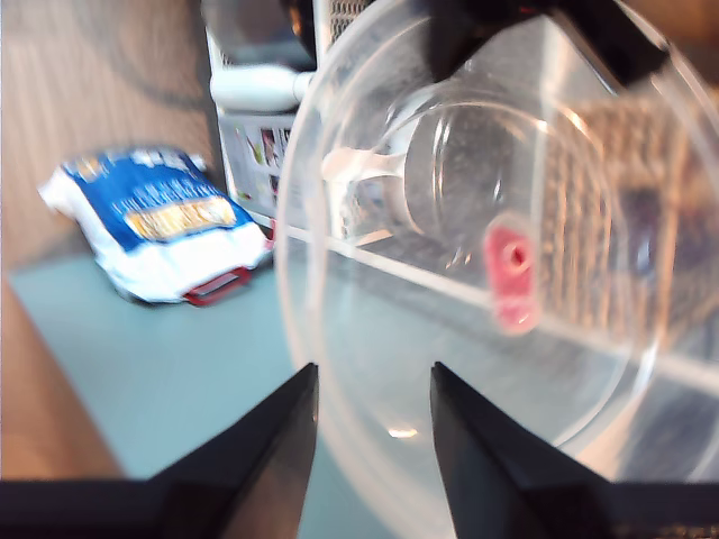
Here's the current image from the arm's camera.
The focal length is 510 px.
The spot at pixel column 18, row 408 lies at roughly 0.928 m from the camera.
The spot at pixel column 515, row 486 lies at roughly 0.077 m from the camera.
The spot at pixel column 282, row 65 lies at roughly 0.792 m from the camera.
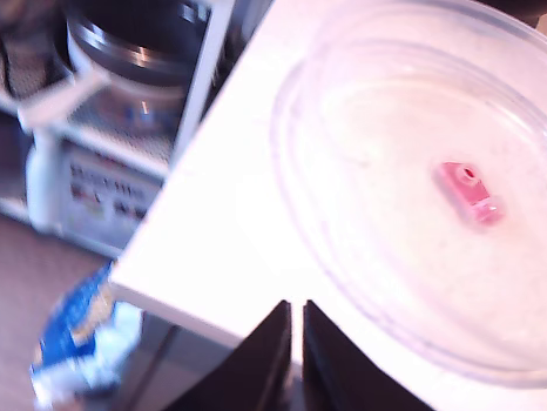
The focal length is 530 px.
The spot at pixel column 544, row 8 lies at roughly 0.456 m from the camera.
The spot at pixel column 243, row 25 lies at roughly 0.655 m from the camera.
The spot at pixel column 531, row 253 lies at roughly 0.342 m from the camera.
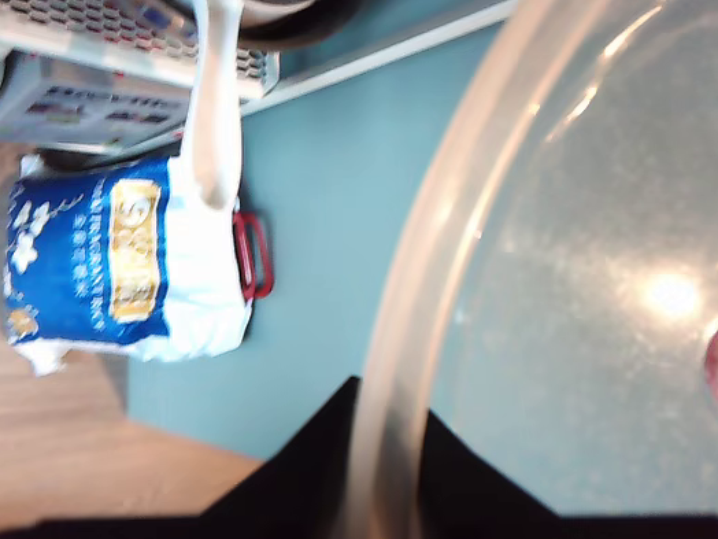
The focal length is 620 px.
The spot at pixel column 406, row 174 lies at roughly 0.543 m from the camera.
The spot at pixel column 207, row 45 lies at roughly 0.372 m from the camera.
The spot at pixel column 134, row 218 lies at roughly 0.736 m from the camera.
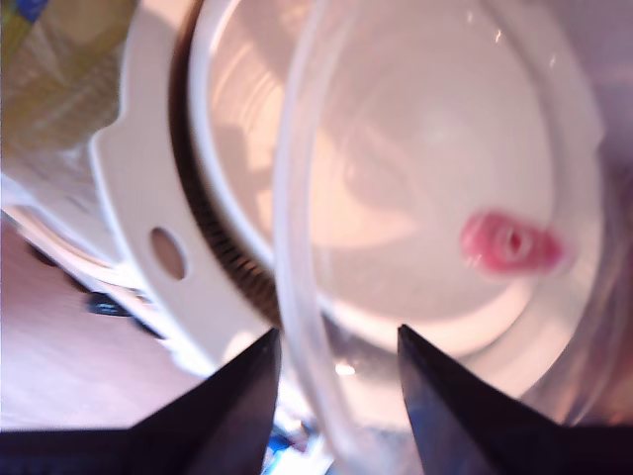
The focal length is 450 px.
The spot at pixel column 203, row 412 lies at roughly 0.085 m from the camera.
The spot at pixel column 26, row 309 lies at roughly 0.886 m from the camera.
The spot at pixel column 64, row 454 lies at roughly 0.055 m from the camera.
